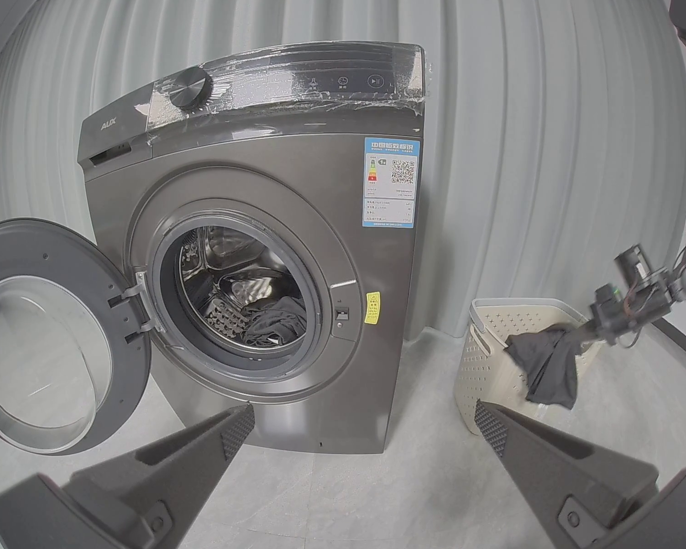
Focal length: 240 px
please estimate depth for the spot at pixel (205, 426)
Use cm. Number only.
6.9
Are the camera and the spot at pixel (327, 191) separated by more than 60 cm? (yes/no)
no
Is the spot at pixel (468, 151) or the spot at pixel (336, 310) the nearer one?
spot at pixel (336, 310)
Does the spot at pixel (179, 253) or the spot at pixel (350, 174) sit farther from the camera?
spot at pixel (179, 253)
